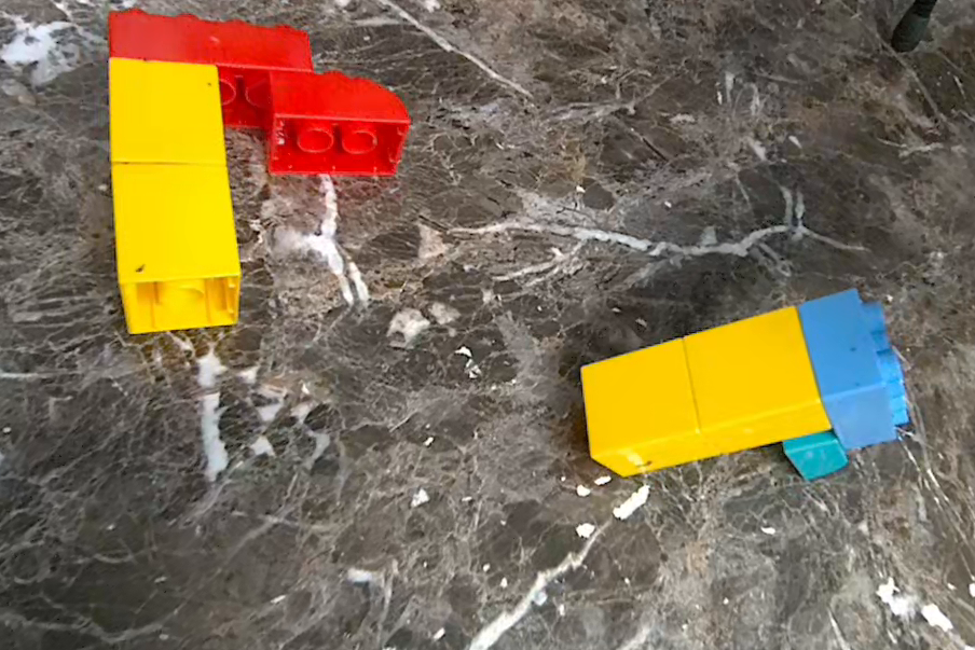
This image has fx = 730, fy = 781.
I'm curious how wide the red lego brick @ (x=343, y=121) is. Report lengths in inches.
approx. 1.9in
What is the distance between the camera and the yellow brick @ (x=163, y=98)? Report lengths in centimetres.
approx. 23.2cm
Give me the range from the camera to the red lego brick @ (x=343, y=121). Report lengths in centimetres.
approx. 25.9cm
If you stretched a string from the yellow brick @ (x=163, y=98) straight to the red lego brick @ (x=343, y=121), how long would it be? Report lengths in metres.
approx. 0.056m
